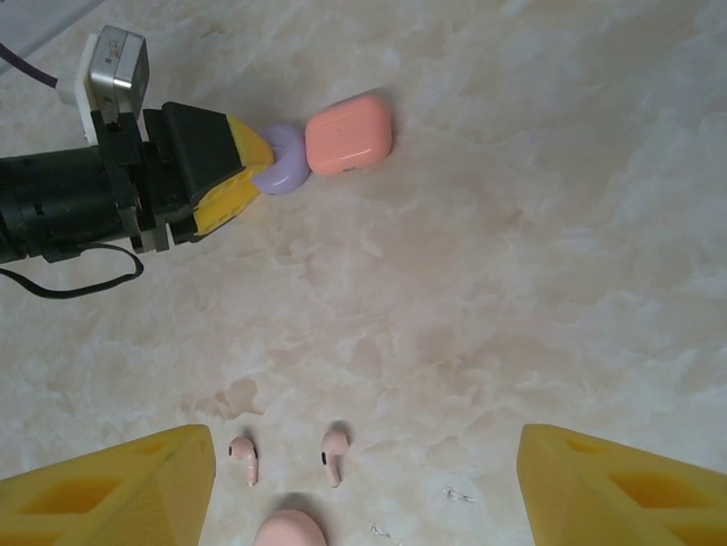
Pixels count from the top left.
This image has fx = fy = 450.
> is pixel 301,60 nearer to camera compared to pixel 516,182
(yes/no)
No.
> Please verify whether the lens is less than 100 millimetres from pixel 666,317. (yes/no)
No.
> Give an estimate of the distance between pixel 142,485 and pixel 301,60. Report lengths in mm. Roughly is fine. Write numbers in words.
Three hundred thirty millimetres.
